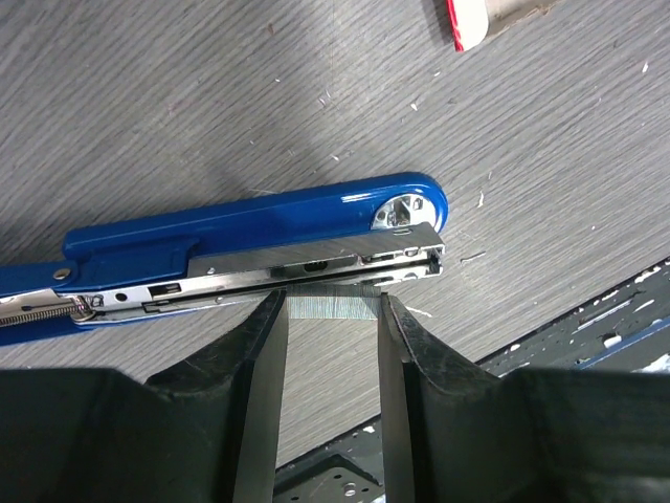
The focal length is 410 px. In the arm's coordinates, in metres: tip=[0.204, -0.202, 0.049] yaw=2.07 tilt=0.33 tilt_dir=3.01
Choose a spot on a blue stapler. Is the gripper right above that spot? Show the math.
Blue stapler: at (369, 231)
Where the gripper would land: (329, 299)
Gap right in the image ≈ 0.021 m
Gap up in the image ≈ 0.010 m
Image right, in the arm's axes = (cos(yaw), sin(yaw)) = (cos(2.07), sin(2.07)) = (-0.479, 0.878)
Image up, in the arm's axes = (-sin(yaw), cos(yaw)) = (-0.878, -0.479)
Move = gap right · image right + gap up · image up = 0.021 · (-0.479, 0.878) + 0.010 · (-0.878, -0.479) = (-0.019, 0.014) m
Target = tip + move = (0.204, -0.202) + (-0.019, 0.014) = (0.185, -0.188) m
Length of the move = √((-0.019)² + 0.014²) = 0.024 m
Lined up (within 0.02 m)? 0.024 ≥ 0.02, so no
